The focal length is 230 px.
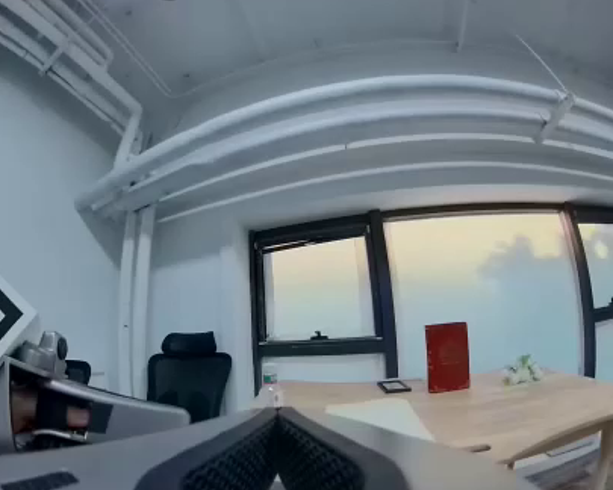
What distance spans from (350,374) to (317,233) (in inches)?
38.60

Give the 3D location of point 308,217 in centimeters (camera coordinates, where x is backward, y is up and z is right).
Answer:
(-162.5, 19.7, 1.2)

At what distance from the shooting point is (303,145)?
124.5 cm

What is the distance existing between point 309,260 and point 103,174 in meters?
1.850

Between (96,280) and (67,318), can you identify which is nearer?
(67,318)

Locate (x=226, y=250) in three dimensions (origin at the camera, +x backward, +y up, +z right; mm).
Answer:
(-1425, -24, -516)

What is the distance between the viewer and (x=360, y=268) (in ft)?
5.094

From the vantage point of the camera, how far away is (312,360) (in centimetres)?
139.3

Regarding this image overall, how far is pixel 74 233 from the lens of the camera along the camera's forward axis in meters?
1.170

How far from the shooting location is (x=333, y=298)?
152.4cm

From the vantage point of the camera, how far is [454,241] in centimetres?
148.2

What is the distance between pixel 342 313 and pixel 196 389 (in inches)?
40.49

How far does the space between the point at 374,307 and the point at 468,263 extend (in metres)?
0.716

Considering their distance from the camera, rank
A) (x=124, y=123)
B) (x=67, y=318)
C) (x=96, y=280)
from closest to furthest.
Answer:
(x=67, y=318), (x=96, y=280), (x=124, y=123)

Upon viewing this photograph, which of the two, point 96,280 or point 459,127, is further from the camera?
point 96,280

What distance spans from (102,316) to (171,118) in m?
1.795

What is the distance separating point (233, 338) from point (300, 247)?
795 millimetres

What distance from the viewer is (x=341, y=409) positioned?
530 millimetres

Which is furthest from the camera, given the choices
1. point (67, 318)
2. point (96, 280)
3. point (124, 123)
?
point (124, 123)

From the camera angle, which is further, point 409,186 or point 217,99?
point 217,99

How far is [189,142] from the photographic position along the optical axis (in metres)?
1.082

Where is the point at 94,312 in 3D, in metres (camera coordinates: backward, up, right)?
(-1.181, -0.417, -1.516)

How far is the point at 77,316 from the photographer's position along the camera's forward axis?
3.415 ft
